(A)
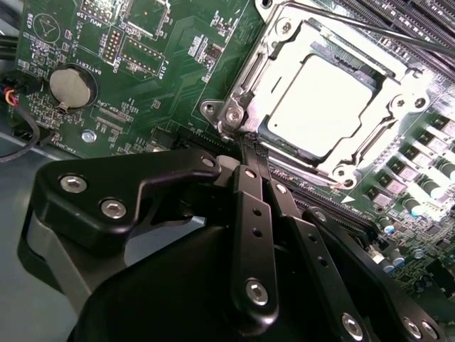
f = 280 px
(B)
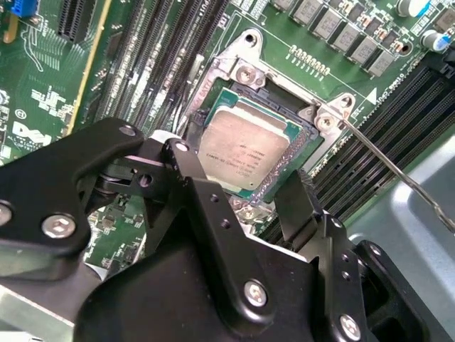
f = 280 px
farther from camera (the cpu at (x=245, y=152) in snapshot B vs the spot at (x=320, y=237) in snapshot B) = the cpu at (x=245, y=152) in snapshot B
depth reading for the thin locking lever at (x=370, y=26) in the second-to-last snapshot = 12 centimetres
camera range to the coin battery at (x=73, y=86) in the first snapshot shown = 14 centimetres
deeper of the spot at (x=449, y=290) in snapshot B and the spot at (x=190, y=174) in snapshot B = the spot at (x=449, y=290) in snapshot B
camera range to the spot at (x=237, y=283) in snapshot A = 7 centimetres
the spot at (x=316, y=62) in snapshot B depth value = 13 centimetres
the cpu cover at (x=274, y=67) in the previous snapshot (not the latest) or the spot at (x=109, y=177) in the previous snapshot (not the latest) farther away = the cpu cover at (x=274, y=67) in the previous snapshot (not the latest)
